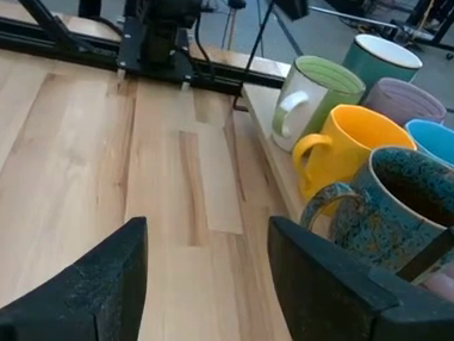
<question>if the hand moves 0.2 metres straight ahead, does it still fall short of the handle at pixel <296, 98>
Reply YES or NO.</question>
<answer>YES</answer>
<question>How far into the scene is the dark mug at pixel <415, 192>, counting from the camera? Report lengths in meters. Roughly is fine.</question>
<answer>That's 0.35 metres.</answer>
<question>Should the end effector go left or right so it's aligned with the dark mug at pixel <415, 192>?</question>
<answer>My answer: right.</answer>
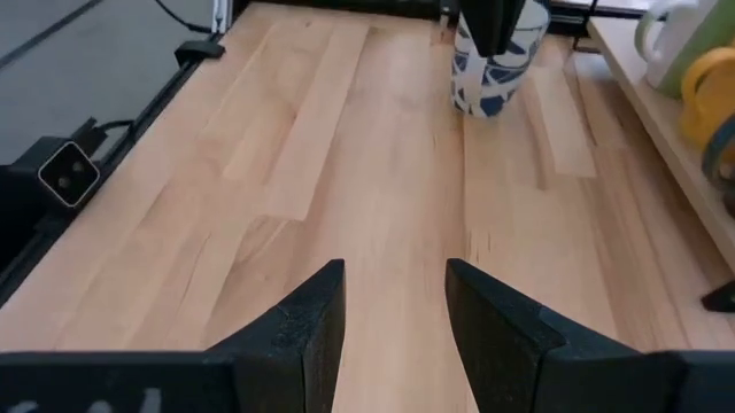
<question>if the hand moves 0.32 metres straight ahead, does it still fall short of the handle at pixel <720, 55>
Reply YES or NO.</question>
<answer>NO</answer>
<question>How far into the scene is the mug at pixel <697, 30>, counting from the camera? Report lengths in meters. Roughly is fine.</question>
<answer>That's 0.34 metres.</answer>
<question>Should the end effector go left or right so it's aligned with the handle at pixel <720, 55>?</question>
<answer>My answer: right.</answer>
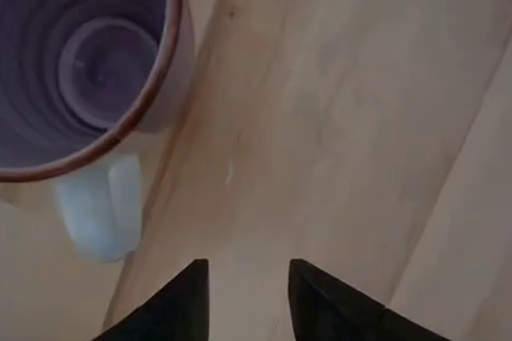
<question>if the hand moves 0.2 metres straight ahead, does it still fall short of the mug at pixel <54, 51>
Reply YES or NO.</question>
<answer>NO</answer>
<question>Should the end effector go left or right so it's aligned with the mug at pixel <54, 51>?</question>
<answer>My answer: left.</answer>
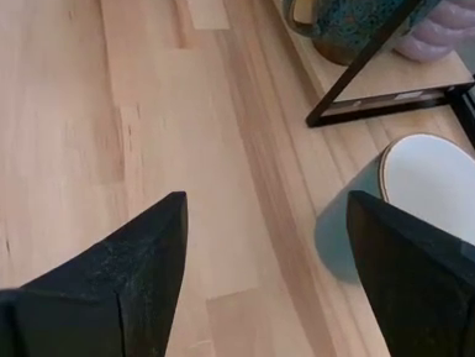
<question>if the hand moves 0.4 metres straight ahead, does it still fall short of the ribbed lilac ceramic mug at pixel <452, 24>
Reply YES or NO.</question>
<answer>NO</answer>
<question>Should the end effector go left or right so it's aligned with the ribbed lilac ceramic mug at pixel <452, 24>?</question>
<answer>My answer: right.</answer>
